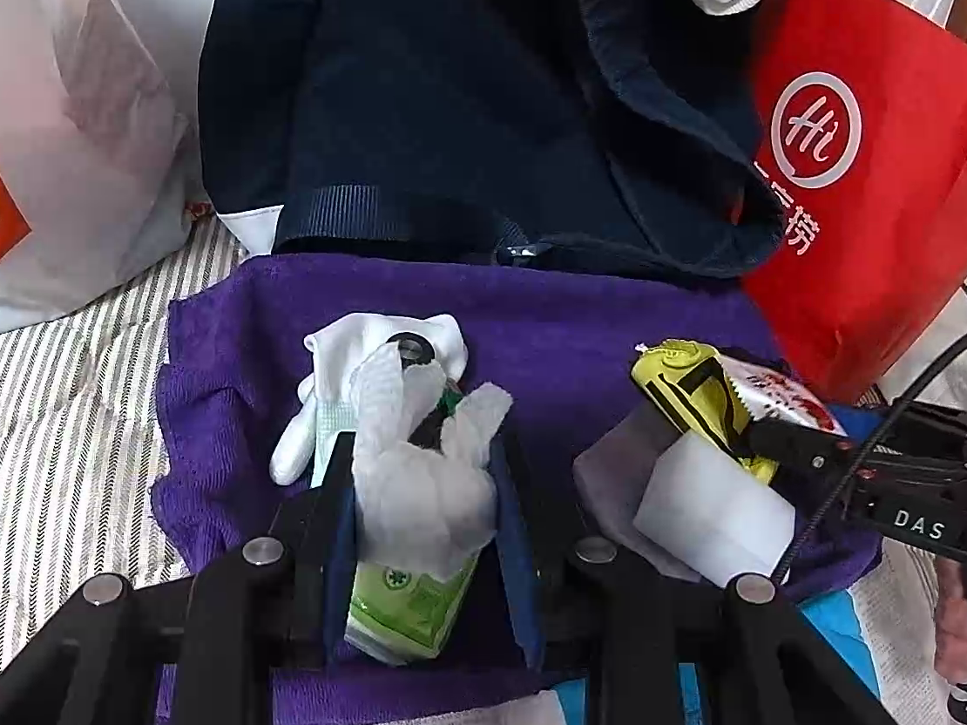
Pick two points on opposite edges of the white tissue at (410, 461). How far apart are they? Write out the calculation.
Physical span: about 2.9 cm
Endpoints: (353, 454), (487, 471)
Apparent span = sqrt((487 - 353)^2 + (471 - 454)^2) = 135 px
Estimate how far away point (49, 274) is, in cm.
22.8
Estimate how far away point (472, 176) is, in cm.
31.3
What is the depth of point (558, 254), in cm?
30.2
